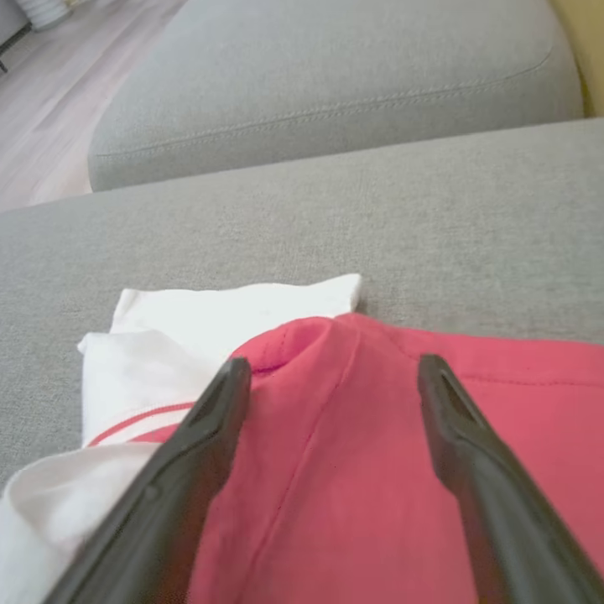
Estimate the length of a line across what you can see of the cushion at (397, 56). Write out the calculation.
Actual size ≈ 50.9 cm
Edges: (112, 100), (561, 32)
Size in pixels = sqrt((561 - 112)^2 + (100 - 32)^2) = 454 px
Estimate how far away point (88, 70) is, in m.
1.778
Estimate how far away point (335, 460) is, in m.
0.131
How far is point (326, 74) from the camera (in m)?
0.403
